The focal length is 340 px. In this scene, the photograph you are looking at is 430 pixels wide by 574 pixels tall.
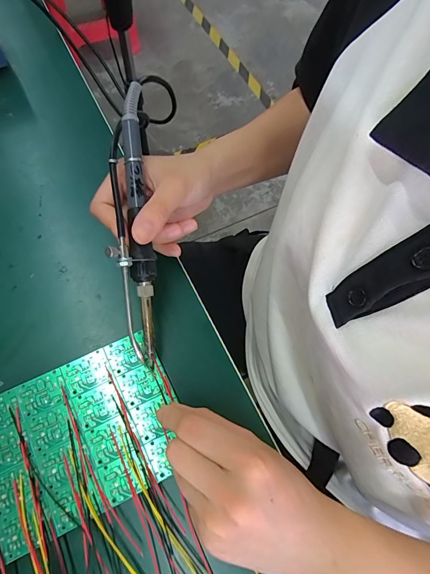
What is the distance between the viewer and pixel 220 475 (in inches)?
7.16

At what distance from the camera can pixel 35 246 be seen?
29.4 centimetres

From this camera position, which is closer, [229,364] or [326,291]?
[326,291]

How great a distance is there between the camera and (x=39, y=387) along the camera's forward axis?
0.765 feet

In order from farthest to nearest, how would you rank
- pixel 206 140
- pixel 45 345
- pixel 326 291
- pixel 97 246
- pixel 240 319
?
pixel 206 140 > pixel 240 319 > pixel 97 246 > pixel 45 345 > pixel 326 291

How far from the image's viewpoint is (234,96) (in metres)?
1.502

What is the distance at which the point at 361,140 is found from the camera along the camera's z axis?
20.1 centimetres

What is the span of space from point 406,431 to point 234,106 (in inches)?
60.20

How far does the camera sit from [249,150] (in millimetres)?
322

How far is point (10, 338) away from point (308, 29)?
2.138 meters

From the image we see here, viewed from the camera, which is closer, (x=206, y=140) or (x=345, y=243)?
(x=345, y=243)

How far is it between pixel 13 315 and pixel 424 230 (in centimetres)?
28.6

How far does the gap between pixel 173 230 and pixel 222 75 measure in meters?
1.589

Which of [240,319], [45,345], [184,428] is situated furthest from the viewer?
[240,319]

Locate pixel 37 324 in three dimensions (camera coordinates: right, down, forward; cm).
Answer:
(-14.8, 3.1, 26.4)

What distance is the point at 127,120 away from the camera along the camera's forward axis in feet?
0.803

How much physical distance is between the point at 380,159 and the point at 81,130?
0.303 meters

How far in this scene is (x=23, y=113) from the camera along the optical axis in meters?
0.363

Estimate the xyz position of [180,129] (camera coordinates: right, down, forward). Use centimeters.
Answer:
(-15.3, -63.3, 138.4)

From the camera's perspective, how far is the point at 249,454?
0.602 feet

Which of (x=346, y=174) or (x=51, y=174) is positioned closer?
(x=346, y=174)

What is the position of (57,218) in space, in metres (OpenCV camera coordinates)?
(-0.151, -0.065, 0.308)

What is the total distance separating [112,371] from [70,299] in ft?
0.252
